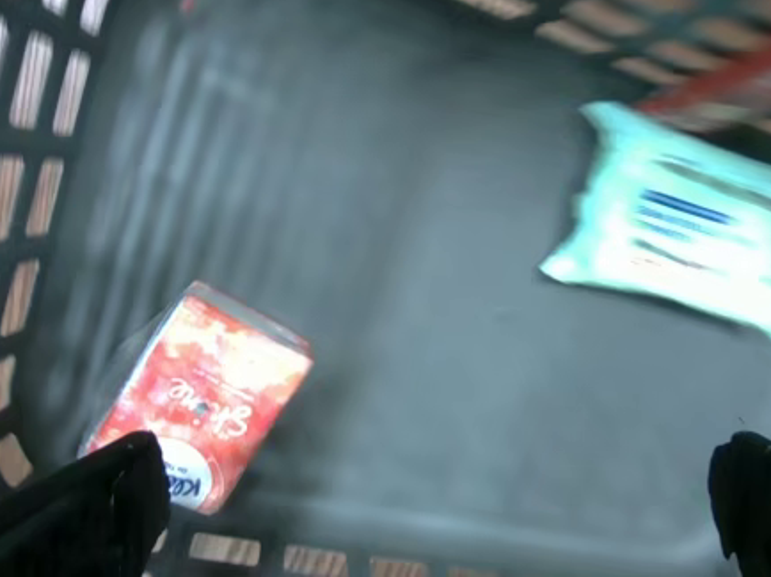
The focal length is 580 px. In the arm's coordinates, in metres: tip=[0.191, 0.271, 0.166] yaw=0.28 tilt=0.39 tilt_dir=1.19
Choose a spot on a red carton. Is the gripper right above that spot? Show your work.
Red carton: pixel (222, 364)
Where the gripper would land: (355, 286)
Offset right in the picture ≈ -0.050 m
Offset up in the picture ≈ -0.022 m
Picture right, in the arm's axes = (cos(yaw), sin(yaw)) = (cos(0.28), sin(0.28)) = (0.961, 0.276)
Picture up, in the arm's axes = (-sin(yaw), cos(yaw)) = (-0.276, 0.961)
Move = offset right × picture right + offset up × picture up = -0.050 × (0.961, 0.276) + (-0.022) × (-0.276, 0.961) = (-0.042, -0.035) m
Goal = tip + move = (0.191, 0.271) + (-0.042, -0.035) = (0.149, 0.236) m
Distance to move = √((-0.042)² + (-0.035)²) = 0.055 m
Lined up (within 0.02 m)? 0.055 ≥ 0.02, so no
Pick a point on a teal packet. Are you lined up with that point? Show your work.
Teal packet: pixel (700, 221)
Where the gripper would land: (355, 286)
Offset right in the picture ≈ 0.142 m
Offset up in the picture ≈ 0.029 m
Picture right, in the arm's axes = (cos(yaw), sin(yaw)) = (cos(0.28), sin(0.28)) = (0.961, 0.276)
Picture up, in the arm's axes = (-sin(yaw), cos(yaw)) = (-0.276, 0.961)
Move = offset right × picture right + offset up × picture up = 0.142 × (0.961, 0.276) + 0.029 × (-0.276, 0.961) = (0.128, 0.067) m
Goal = tip + move = (0.191, 0.271) + (0.128, 0.067) = (0.319, 0.338) m
Distance to move = √(0.128² + 0.067²) = 0.144 m
Lined up (within 0.02 m)? 0.144 ≥ 0.02, so no
